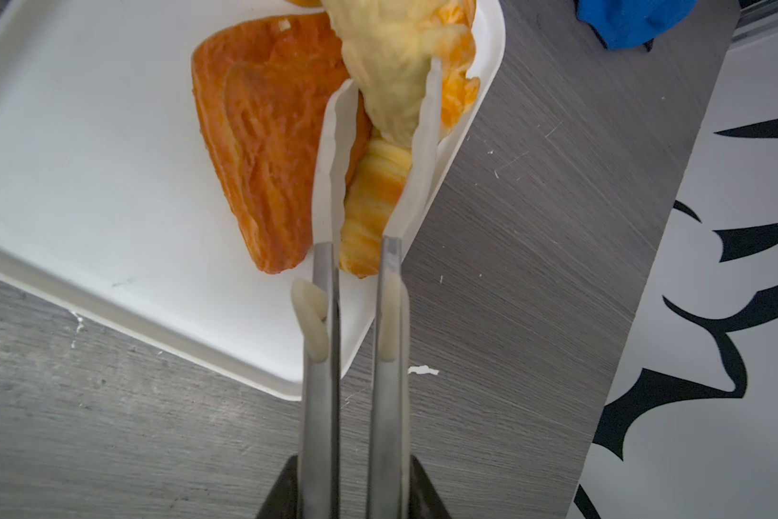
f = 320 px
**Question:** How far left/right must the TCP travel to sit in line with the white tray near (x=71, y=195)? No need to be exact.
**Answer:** Left: 14 centimetres

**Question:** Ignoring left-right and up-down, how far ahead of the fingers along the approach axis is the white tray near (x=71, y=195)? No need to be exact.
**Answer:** About 10 centimetres

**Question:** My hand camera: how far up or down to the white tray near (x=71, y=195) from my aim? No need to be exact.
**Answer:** Up: 6 centimetres

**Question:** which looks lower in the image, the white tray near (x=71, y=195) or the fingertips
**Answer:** The fingertips

